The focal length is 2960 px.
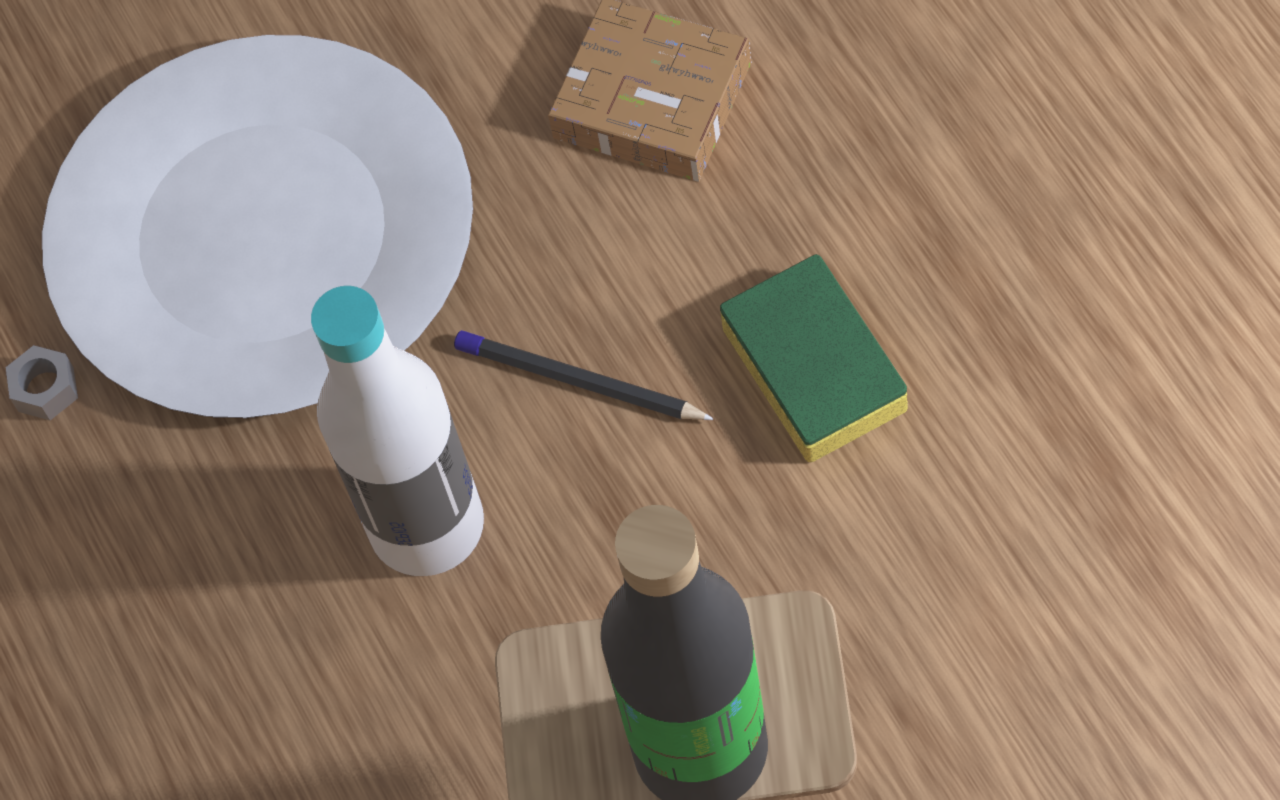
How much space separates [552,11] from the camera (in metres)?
1.640

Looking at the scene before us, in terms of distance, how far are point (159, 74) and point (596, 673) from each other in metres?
0.492

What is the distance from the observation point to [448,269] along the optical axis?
155.7cm

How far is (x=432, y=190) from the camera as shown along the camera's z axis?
1.583 meters

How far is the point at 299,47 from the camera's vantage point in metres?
1.626

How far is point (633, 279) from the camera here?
1563mm

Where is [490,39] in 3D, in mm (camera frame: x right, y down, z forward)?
(-83, -199, 1636)

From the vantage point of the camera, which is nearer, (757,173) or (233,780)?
(233,780)

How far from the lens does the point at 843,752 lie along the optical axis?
1296mm

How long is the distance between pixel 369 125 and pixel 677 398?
0.238 m

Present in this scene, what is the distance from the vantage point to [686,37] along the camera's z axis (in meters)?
1.594

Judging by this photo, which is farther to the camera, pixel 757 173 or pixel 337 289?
pixel 757 173

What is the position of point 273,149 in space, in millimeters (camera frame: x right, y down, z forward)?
(-200, -136, 1613)

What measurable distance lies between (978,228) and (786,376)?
0.142 meters

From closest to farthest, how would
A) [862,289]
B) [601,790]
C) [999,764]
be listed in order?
[601,790] → [999,764] → [862,289]

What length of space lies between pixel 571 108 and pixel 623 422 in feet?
0.584

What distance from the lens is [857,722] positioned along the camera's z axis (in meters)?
1.446
